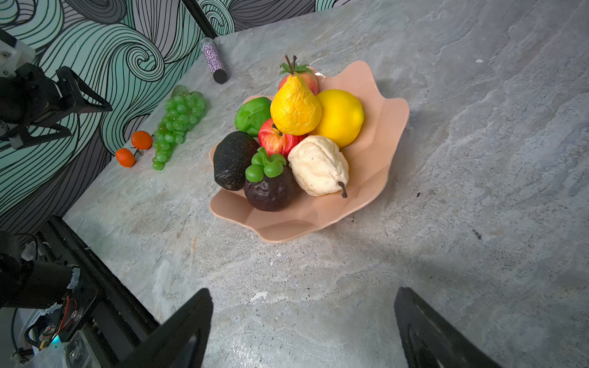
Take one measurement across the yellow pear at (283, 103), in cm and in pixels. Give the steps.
Physical size ≈ 4.7 cm
Endpoints: (270, 113), (308, 87)
Size in pixels = √((308 − 270)² + (113 − 87)²) = 46 px
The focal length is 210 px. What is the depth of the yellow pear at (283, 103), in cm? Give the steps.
Distance from the camera = focal length × physical size ÷ size in pixels = 210 × 4.7 ÷ 46 = 21.5 cm
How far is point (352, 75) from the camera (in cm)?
27.4
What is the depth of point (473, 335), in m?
0.161
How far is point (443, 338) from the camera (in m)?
0.068
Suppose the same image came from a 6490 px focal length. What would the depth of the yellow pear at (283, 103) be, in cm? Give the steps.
Distance from the camera = focal length × physical size ÷ size in pixels = 6490 × 4.7 ÷ 46 = 663.1 cm
